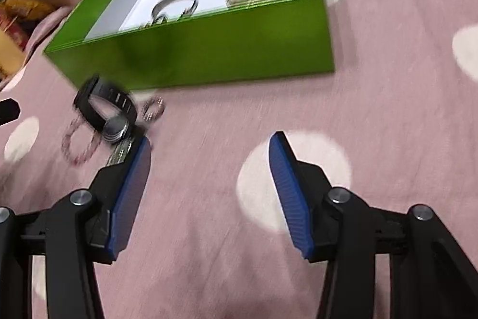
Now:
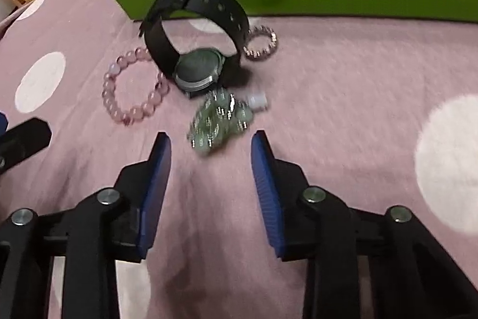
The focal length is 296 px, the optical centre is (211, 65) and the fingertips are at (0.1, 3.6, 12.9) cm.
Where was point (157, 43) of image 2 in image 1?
[89, 114]
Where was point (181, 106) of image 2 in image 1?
[106, 152]
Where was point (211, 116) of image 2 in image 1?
[117, 156]
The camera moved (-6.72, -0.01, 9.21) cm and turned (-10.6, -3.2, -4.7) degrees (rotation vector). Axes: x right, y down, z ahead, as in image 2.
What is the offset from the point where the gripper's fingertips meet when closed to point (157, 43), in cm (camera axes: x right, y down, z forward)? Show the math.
Same point in image 1: (89, 114)
Lens distortion: too large to triangulate
Depth by eye ≈ 15.9 cm
Right of the camera = (x - centre x) × depth / focal length = (157 - 211) × 15.9 / 296 = -2.9 cm
Down from the camera = (y - centre y) × depth / focal length = (43 - 65) × 15.9 / 296 = -1.2 cm
From the fingertips = (right, down, depth) - fingertips = (-2.9, -1.2, 15.9) - (0.1, 3.6, 12.9) = (-3.0, -4.8, 3.0) cm
Between the fingers? no
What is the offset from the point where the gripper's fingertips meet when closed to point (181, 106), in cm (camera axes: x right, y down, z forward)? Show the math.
Same point in image 1: (106, 152)
Lens distortion: too large to triangulate
Depth by eye ≈ 17.0 cm
Right of the camera = (x - centre x) × depth / focal length = (181 - 211) × 17.0 / 296 = -1.7 cm
Down from the camera = (y - centre y) × depth / focal length = (106 - 65) × 17.0 / 296 = 2.4 cm
From the fingertips = (right, down, depth) - fingertips = (-1.7, 2.4, 17.0) - (0.1, 3.6, 12.9) = (-1.8, -1.2, 4.1) cm
Between the fingers? no
